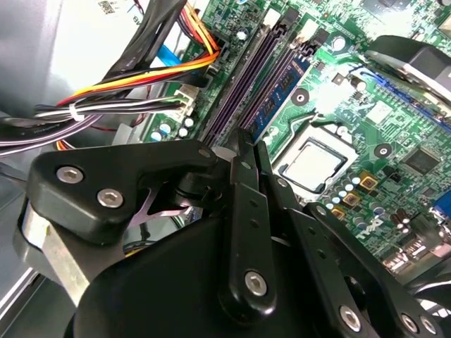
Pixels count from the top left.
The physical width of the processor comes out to 3.6 cm.
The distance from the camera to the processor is 20.6 cm.
